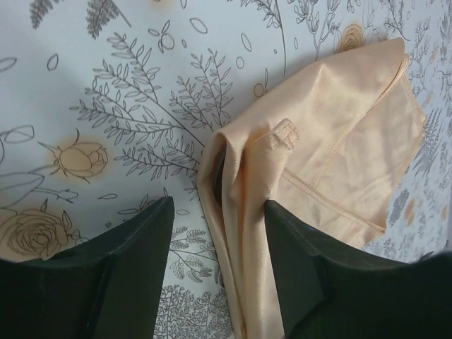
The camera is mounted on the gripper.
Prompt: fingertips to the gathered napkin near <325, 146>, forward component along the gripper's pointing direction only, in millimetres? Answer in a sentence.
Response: The forward offset of the gathered napkin near <325, 146> from the gripper's fingertips along the gripper's axis is 78 millimetres.

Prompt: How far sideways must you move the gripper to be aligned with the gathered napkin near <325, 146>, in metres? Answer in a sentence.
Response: Centering the tool tip on the gathered napkin near <325, 146> calls for a sideways translation of 0.086 metres to the right.

